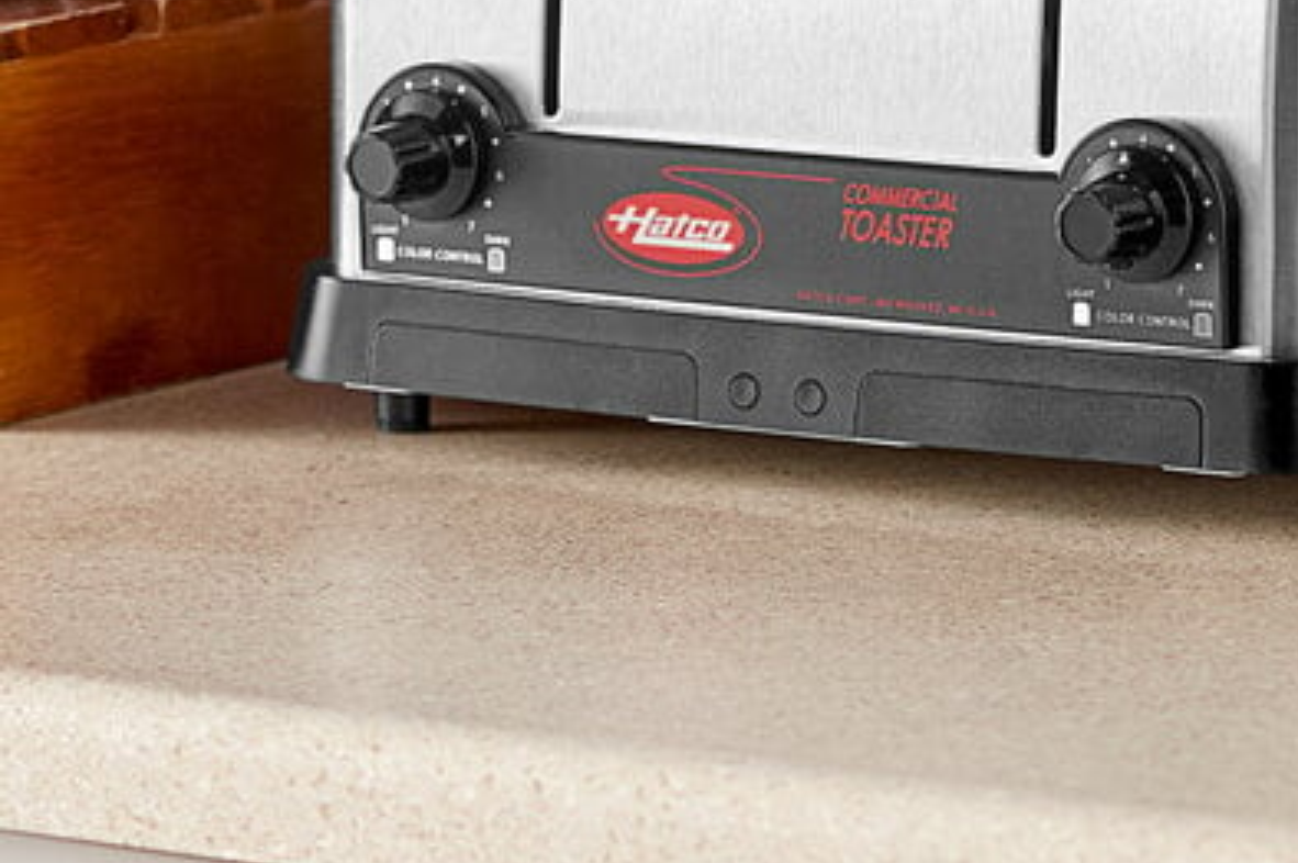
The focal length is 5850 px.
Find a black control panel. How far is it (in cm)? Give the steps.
Pixel: (802, 225)
Opposite edges: (354, 186), (1230, 258)
Span in pixels = √((1230 - 354)² + (258 - 186)²) = 879 px
Actual span ≈ 24.3 cm
Depth = focal length · actual span / span in pixels = 5850 · 24.3 / 879 = 161.7 cm
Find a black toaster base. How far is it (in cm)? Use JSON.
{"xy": [963, 387], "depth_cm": 160.1}
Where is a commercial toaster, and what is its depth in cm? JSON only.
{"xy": [1032, 44], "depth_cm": 158.3}
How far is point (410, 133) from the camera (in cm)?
164.4
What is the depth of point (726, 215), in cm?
162.4
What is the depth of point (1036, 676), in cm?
147.8
